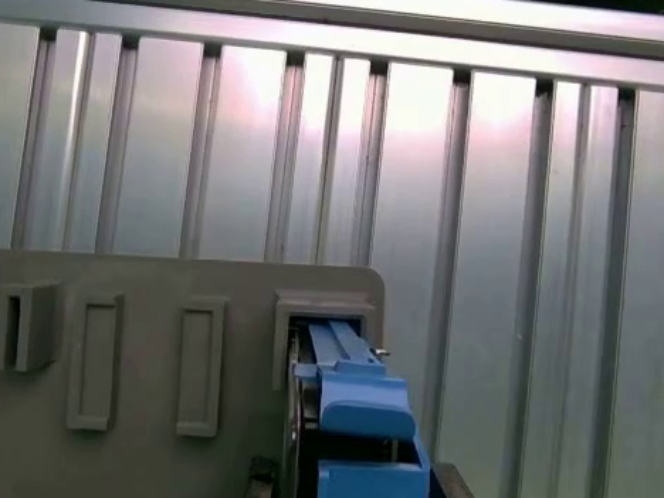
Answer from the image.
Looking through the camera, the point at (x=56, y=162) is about 0.252 metres away.
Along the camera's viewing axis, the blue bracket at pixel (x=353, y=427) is 0.106 metres out.
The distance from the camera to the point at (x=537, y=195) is 0.269 metres.
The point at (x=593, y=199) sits 0.269 metres from the camera.
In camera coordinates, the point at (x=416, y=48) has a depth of 0.261 metres.
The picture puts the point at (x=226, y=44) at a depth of 0.257 metres.
